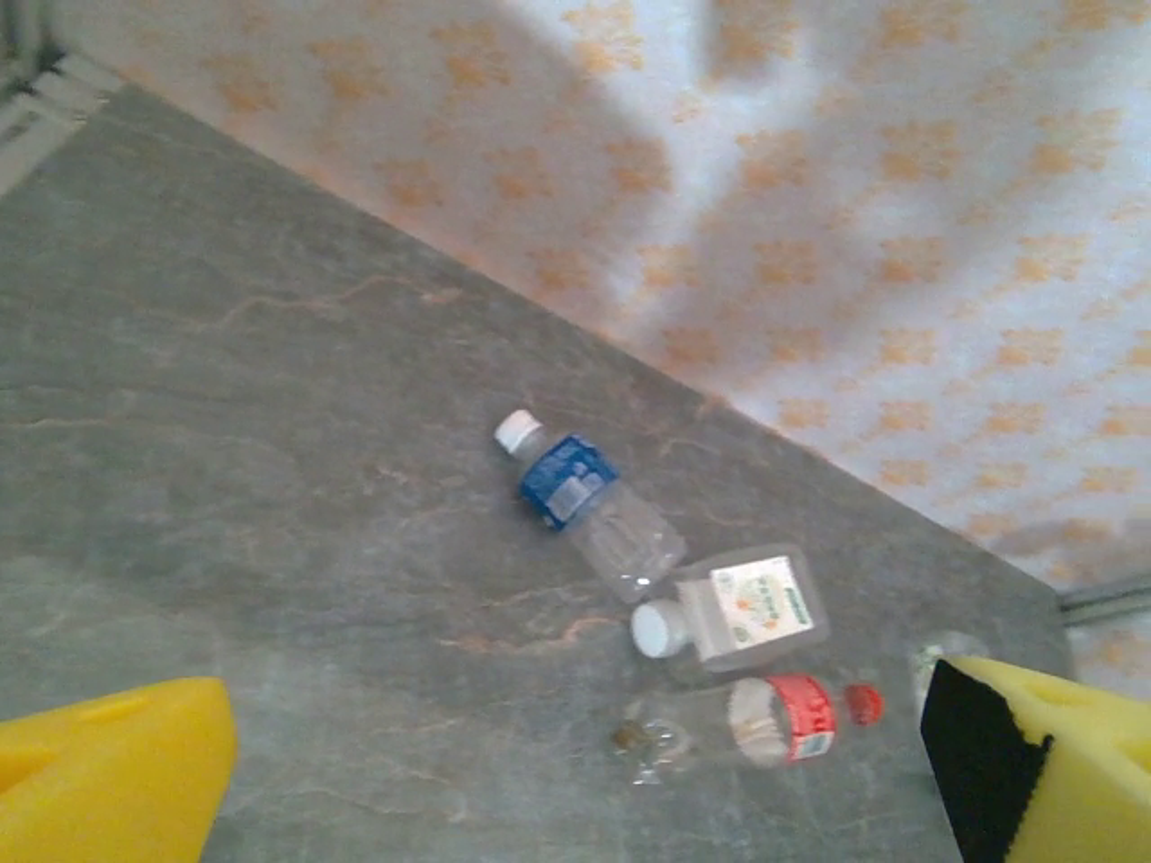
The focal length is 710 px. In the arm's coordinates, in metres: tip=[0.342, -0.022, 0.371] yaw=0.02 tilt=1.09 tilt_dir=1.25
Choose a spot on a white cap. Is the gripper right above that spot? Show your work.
White cap: at (660, 633)
Spot straight below the gripper: (209, 812)
Error right in the image ≈ 0.263 m
Error up in the image ≈ 0.117 m
Image right, in the arm's axes = (cos(yaw), sin(yaw)) = (cos(0.02), sin(0.02)) = (1.000, 0.020)
Image up, in the arm's axes = (-sin(yaw), cos(yaw)) = (-0.020, 1.000)
Move = error right · image right + error up · image up = 0.263 · (1.000, 0.020) + 0.117 · (-0.020, 1.000) = (0.261, 0.122) m
Target = tip + move = (0.342, -0.022) + (0.261, 0.122) = (0.603, 0.100) m
Distance to move = √(0.261² + 0.122²) = 0.288 m
Lined up (within 0.02 m)? 0.288 ≥ 0.02, so no
